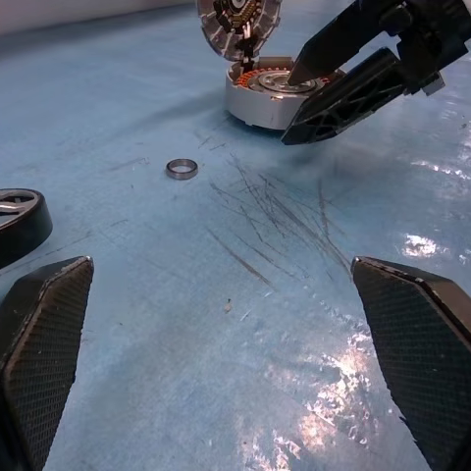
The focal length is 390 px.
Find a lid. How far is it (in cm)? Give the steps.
Pixel: (226, 19)
Edges: (203, 30), (272, 30)
Apparent size = 272 - 203 = 69 px
Physical size: about 5.6 cm
Distance from the camera = focal length * physical size / apparent size = 390 * 5.6 / 69 = 31.7 cm
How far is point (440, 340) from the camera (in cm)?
6.9
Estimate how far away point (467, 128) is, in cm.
28.1
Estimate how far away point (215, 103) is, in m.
0.333
